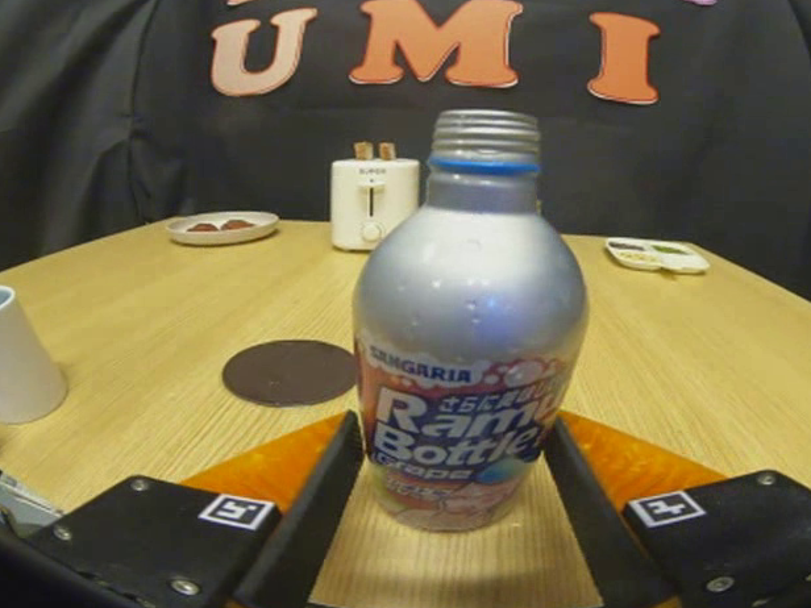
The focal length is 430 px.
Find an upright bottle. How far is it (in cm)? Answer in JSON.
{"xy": [466, 333], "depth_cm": 9.9}
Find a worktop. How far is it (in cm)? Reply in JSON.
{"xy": [745, 359], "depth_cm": 29.0}
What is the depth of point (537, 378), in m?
0.107
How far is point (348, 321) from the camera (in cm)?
36.5
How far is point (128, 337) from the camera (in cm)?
28.4
